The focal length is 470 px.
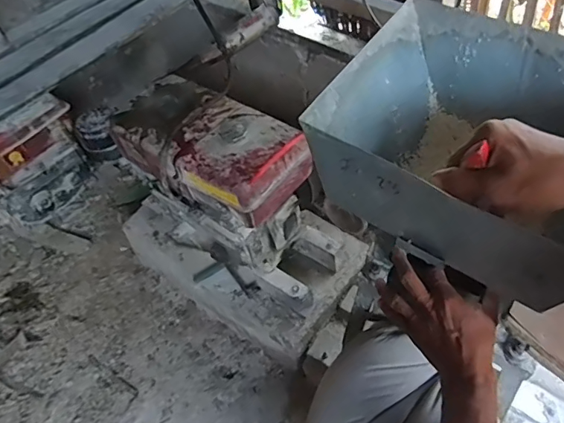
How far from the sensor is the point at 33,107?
1621 mm

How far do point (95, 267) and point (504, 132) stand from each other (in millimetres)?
1667

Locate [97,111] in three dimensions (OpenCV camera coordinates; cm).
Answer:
(-47.9, -26.7, 129.2)

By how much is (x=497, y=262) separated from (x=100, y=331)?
4.933ft

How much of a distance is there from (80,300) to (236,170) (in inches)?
38.48

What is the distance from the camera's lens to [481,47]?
0.474 meters

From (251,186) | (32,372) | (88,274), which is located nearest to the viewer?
(251,186)

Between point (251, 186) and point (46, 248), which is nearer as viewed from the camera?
point (251, 186)

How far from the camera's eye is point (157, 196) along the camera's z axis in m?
1.266

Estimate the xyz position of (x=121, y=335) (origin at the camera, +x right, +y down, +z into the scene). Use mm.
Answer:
(-506, 396, 1604)

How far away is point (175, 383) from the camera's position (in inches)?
57.97

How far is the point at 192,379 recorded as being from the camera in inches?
58.15

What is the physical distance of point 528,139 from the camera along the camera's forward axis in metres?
0.327

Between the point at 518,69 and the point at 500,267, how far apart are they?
0.229m

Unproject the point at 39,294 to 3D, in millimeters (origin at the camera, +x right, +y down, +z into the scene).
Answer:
(-828, 283, 1752)

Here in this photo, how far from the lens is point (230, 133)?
1052 millimetres

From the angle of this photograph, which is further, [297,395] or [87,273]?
[87,273]

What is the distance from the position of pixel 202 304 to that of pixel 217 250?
41.2 centimetres

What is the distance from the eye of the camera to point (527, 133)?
0.331 meters

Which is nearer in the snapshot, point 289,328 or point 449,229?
point 449,229

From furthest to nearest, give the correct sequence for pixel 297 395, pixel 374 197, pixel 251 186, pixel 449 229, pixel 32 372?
pixel 32 372
pixel 297 395
pixel 251 186
pixel 374 197
pixel 449 229

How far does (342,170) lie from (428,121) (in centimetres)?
19.0

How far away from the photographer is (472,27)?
0.469 m
